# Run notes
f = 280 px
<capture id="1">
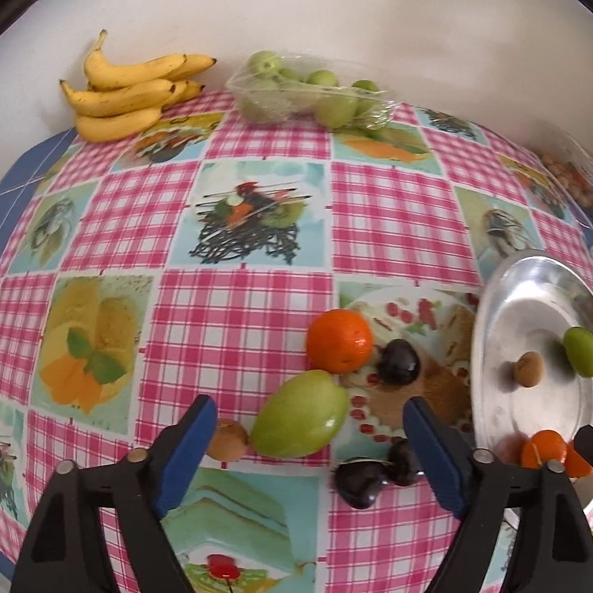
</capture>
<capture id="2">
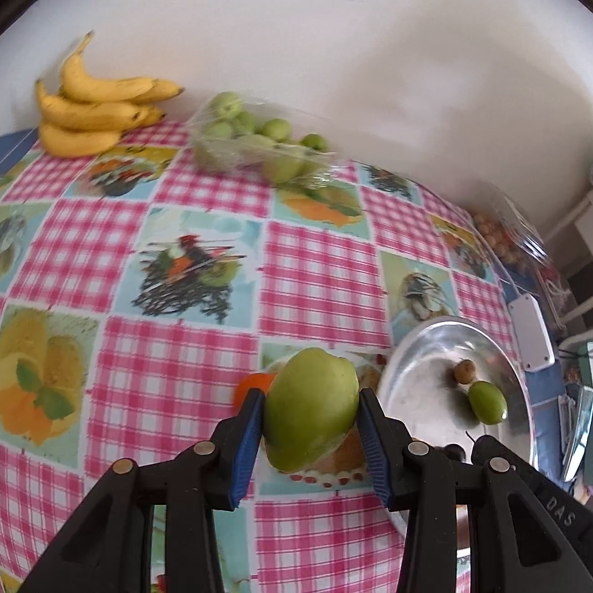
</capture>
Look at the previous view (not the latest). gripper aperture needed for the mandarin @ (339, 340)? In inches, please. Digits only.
1.4
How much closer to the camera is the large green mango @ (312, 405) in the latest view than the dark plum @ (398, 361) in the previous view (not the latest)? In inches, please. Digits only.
2.0
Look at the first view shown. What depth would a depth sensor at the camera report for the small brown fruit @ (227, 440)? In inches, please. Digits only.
5.1
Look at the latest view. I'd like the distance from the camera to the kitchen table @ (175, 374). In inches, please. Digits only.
7.2
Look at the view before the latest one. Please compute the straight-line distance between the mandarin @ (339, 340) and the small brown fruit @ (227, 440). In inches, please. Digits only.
3.0
